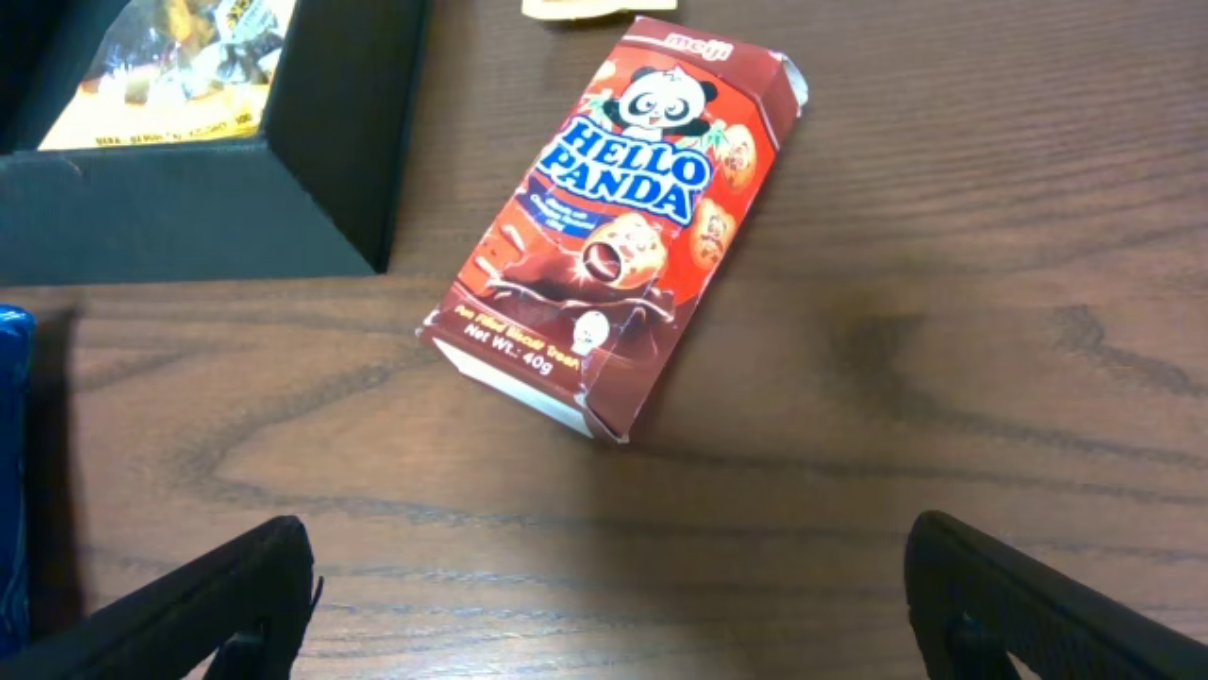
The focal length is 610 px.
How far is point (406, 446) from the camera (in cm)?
21.1
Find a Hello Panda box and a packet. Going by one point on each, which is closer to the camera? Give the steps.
Hello Panda box: at (559, 318), depth ≈ 17.8 cm
Packet: at (178, 78), depth ≈ 21.7 cm
Comparison: 17.8 < 21.7
Closer: Hello Panda box
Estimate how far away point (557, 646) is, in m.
0.184
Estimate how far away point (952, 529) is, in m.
0.085
